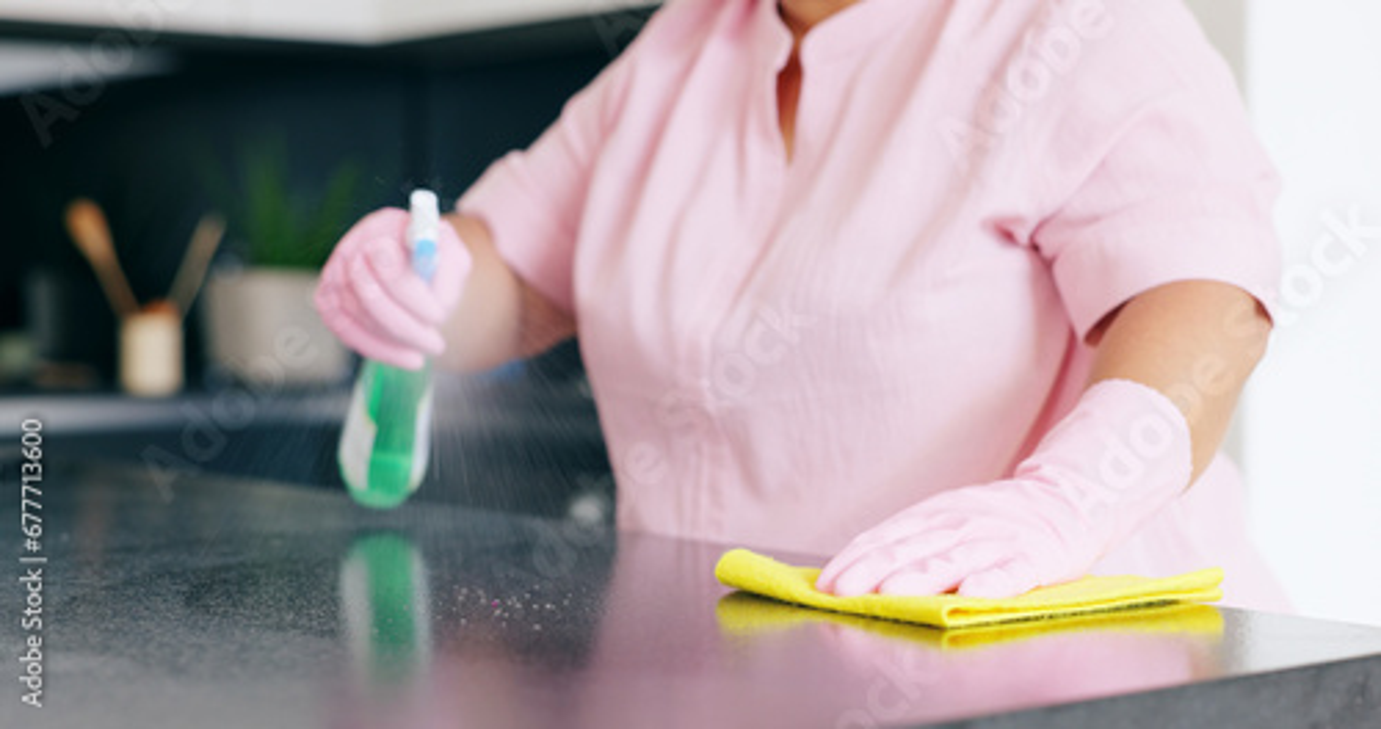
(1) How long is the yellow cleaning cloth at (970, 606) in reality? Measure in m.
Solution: 0.30 meters
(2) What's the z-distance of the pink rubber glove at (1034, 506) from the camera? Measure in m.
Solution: 1.69 meters
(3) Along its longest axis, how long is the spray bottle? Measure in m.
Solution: 0.25 meters
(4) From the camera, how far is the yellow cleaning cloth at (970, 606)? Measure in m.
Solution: 1.56 meters
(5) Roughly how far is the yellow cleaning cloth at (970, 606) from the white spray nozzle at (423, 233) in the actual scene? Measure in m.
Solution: 0.60 meters
